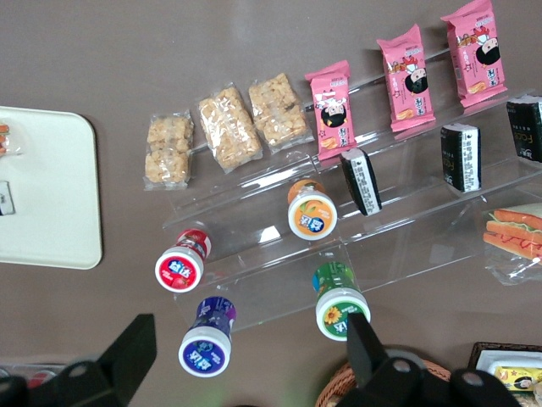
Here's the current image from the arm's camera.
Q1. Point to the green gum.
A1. (340, 303)

